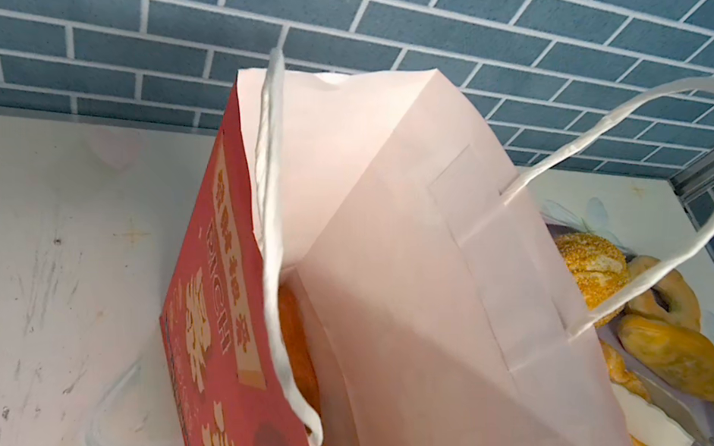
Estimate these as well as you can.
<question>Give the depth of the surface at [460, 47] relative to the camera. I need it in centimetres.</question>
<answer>53.6 centimetres</answer>
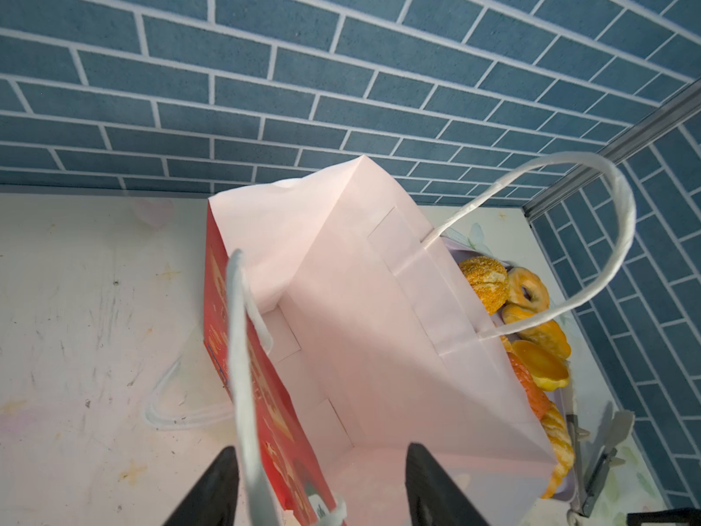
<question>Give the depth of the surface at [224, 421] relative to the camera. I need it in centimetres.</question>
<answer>33.0 centimetres</answer>
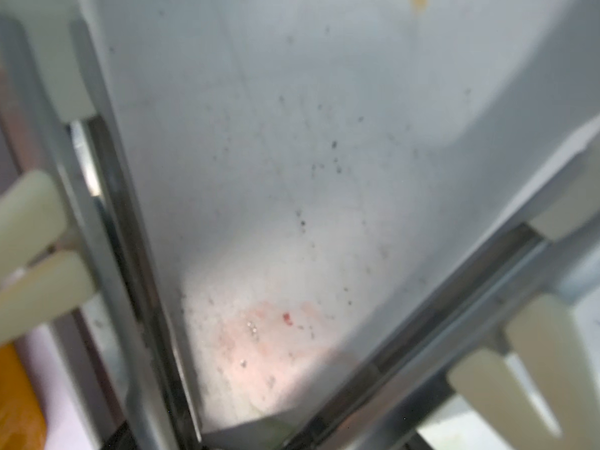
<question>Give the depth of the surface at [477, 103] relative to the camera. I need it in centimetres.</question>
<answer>6.6 centimetres</answer>
